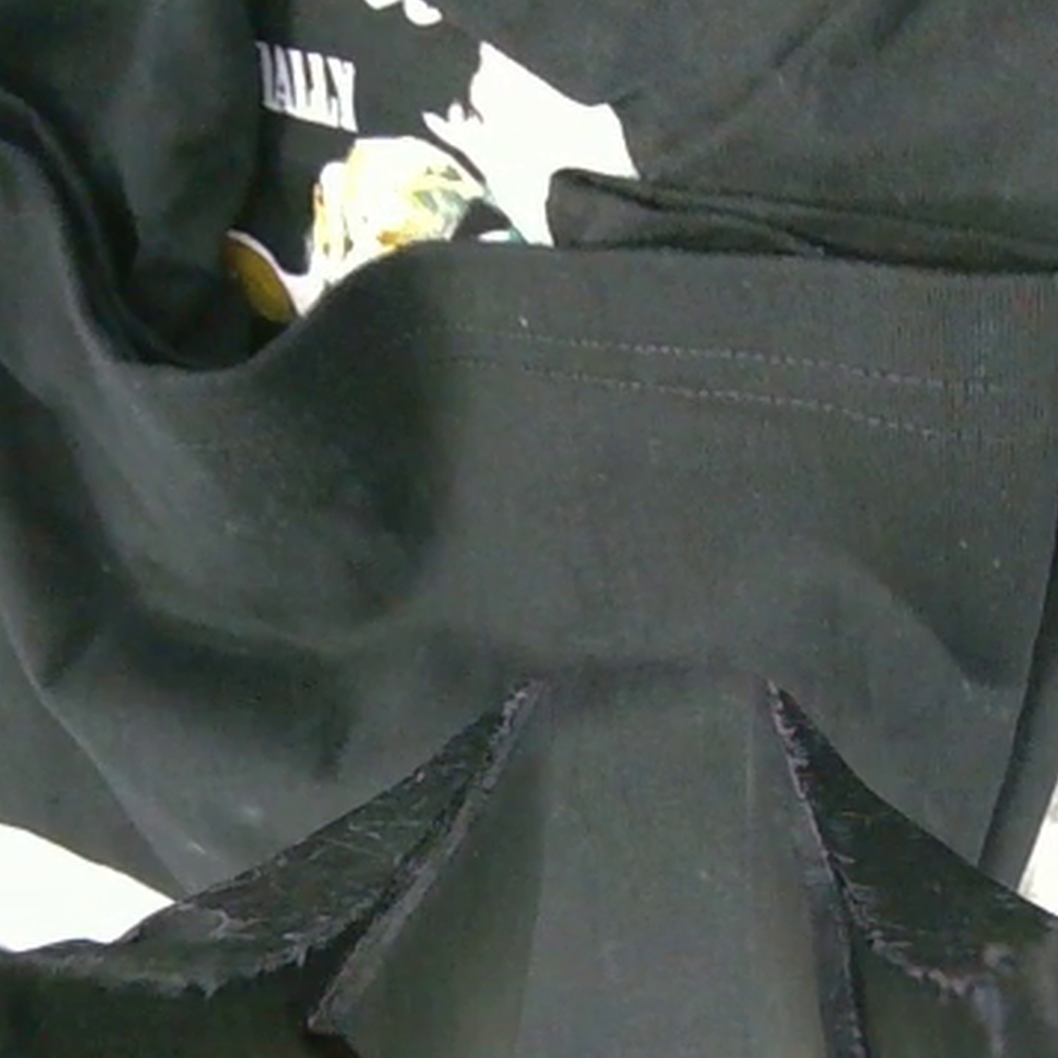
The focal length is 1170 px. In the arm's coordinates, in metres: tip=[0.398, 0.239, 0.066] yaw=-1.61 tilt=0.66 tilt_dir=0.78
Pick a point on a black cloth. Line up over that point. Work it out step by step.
Black cloth: pixel (964, 120)
Where the gripper would land: (785, 588)
Error right in the picture ≈ 0.022 m
Error up in the picture ≈ 0.069 m
Picture right, in the arm's axes = (cos(yaw), sin(yaw)) = (cos(-1.61), sin(-1.61)) = (-0.039, -0.999)
Picture up, in the arm's axes = (-sin(yaw), cos(yaw)) = (0.999, -0.039)
Move = error right × picture right + error up × picture up = 0.022 × (-0.039, -0.999) + 0.069 × (0.999, -0.039) = (0.068, -0.025) m
Goal = tip + move = (0.398, 0.239) + (0.068, -0.025) = (0.466, 0.214) m
Distance to move = √(0.068² + (-0.025)²) = 0.072 m
Lined up to begin with (within 0.02 m)? 0.072 ≥ 0.02, so no
